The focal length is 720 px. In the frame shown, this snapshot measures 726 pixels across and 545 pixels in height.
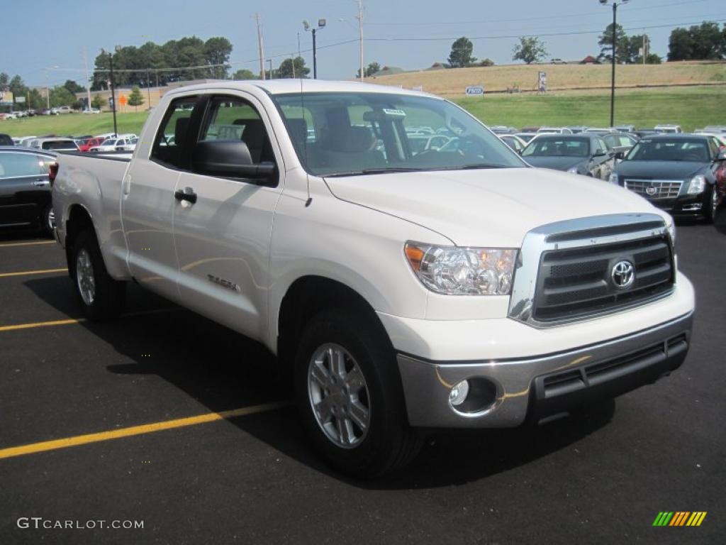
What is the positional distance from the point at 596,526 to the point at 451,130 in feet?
8.95

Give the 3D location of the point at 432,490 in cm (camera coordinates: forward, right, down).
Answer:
(350, 34, 106)

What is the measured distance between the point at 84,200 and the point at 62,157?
0.92 metres

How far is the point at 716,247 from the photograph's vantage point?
1108 cm

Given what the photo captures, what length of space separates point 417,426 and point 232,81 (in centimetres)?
279

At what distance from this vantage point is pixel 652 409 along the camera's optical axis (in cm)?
451

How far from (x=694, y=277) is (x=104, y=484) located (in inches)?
288

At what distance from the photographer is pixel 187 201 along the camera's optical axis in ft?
15.4

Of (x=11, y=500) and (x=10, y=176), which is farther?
(x=10, y=176)

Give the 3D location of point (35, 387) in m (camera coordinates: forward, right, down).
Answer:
(4.95, -2.24, 0.78)

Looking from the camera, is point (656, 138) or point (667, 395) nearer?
point (667, 395)

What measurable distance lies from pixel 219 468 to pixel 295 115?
203cm

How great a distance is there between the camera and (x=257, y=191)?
4105 millimetres

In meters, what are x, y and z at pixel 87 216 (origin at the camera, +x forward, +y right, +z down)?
(6.43, -2.45, -0.50)

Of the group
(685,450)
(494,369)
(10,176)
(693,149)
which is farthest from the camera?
(693,149)

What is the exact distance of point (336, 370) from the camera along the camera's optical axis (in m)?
3.58

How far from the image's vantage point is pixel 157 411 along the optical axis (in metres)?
4.50

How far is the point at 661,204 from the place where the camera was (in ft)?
43.9

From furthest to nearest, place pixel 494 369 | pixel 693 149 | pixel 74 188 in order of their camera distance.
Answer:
1. pixel 693 149
2. pixel 74 188
3. pixel 494 369

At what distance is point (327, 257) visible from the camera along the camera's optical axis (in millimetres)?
3506

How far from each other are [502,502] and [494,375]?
735mm

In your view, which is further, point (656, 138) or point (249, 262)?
point (656, 138)

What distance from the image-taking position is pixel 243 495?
136 inches
